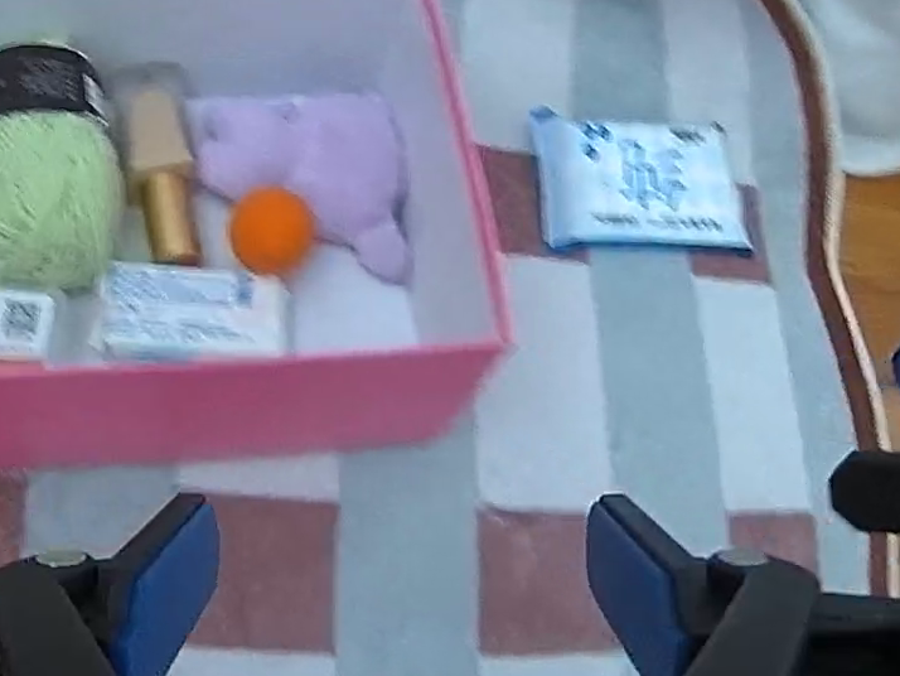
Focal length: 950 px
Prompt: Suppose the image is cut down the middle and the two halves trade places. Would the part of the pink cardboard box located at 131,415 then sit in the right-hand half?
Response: yes

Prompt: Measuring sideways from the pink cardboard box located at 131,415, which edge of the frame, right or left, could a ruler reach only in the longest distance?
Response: right

